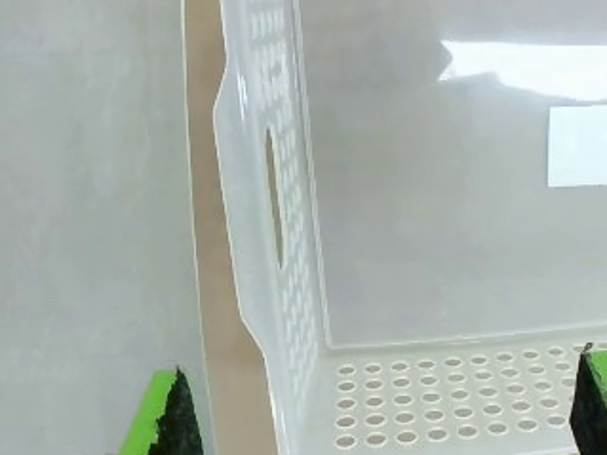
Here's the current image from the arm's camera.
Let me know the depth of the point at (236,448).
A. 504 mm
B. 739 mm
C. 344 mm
C
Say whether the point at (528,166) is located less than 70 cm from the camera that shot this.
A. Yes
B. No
A
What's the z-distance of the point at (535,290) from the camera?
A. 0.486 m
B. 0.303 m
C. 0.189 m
B
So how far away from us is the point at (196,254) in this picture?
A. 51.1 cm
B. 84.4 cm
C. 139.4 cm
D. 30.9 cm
D
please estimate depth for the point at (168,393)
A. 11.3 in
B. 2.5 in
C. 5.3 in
C
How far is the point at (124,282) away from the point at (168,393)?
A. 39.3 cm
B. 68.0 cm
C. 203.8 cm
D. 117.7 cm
D
